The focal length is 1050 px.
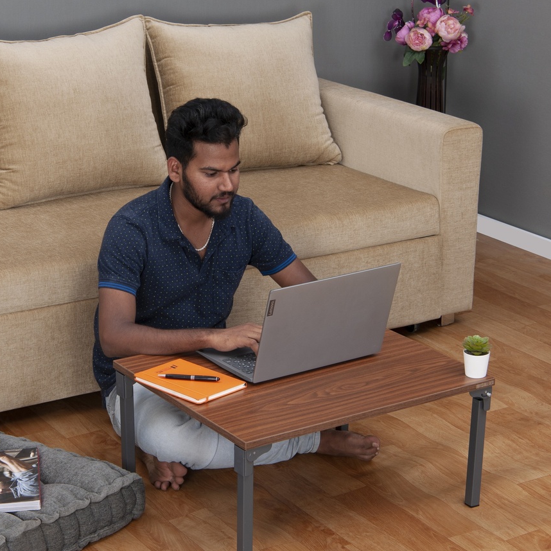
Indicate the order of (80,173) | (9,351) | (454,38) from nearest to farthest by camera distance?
(9,351) < (80,173) < (454,38)

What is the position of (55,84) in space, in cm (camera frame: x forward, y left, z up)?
(326, 68, 59)

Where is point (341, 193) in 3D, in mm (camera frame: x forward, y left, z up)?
(3495, -220, 271)

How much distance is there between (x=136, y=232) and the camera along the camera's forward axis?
2548 millimetres

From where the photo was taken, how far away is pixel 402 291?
3451 millimetres

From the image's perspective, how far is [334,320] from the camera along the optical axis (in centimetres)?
235

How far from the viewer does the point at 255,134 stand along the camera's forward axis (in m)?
3.64

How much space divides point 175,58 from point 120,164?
0.44 metres

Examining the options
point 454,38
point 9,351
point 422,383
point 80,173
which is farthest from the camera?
point 454,38

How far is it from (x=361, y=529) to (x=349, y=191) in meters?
1.39

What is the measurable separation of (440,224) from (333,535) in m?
1.40

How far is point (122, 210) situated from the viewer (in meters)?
2.58

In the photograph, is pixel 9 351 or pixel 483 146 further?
pixel 483 146

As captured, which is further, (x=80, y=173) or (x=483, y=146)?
(x=483, y=146)

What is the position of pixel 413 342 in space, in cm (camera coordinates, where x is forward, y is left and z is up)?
(259, -34, -16)

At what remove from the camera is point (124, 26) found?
138 inches

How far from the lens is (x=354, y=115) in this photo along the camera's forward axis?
3771 mm

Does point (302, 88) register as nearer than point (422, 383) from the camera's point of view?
No

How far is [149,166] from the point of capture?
3449 mm

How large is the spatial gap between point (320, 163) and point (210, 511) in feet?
5.48

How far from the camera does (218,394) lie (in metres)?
2.25

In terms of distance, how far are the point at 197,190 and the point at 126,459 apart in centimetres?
67

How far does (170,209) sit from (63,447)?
2.38ft
